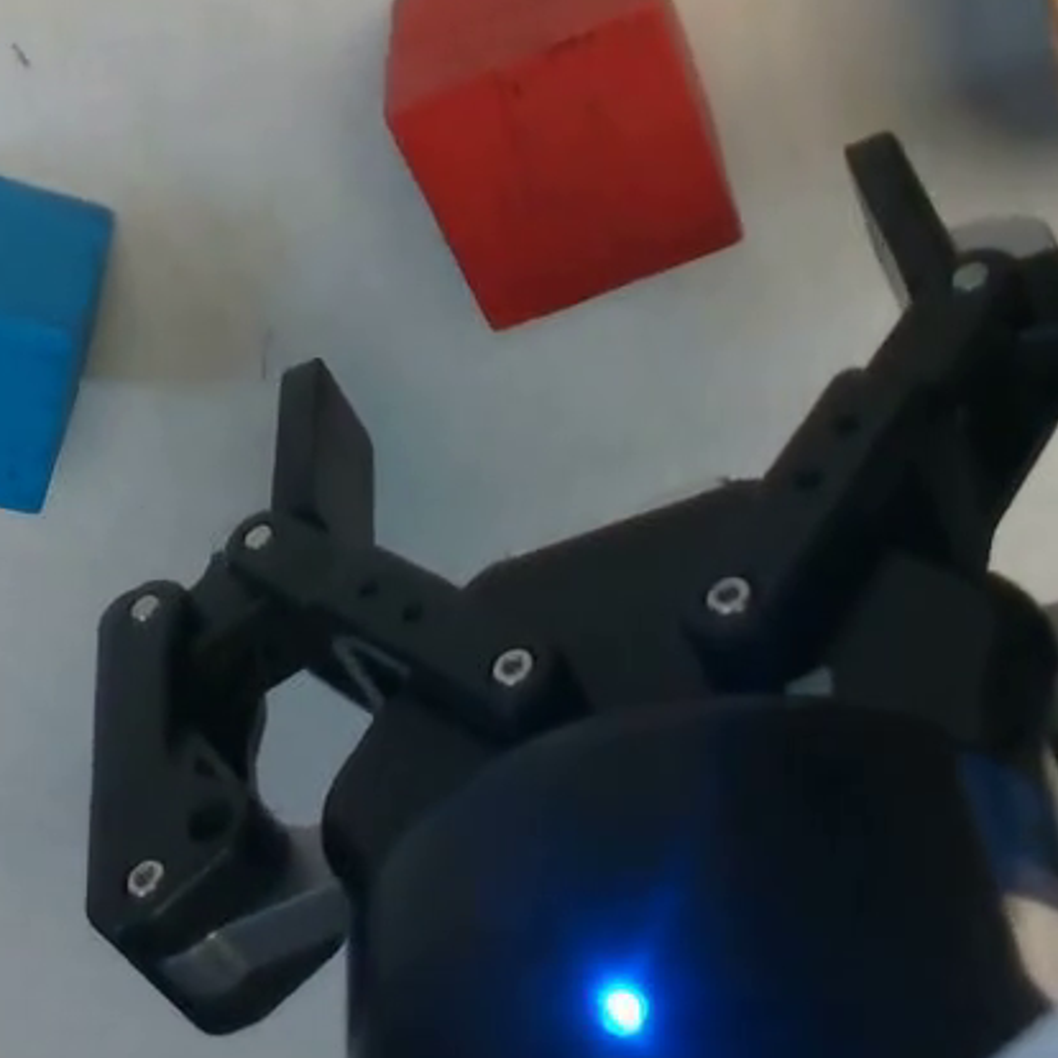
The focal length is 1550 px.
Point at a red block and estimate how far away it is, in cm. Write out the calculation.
Position in the image: (545, 111)
Edge pixels: (410, 168), (690, 63)
Apparent span = √((690 - 410)² + (168 - 63)²) = 299 px
Real span ≈ 4.9 cm
Distance from the camera = focal length × real span / apparent span = 1550 × 4.9 / 299 = 25.4 cm
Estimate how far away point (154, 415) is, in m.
0.368
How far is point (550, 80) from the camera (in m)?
0.254
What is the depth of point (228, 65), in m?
0.310
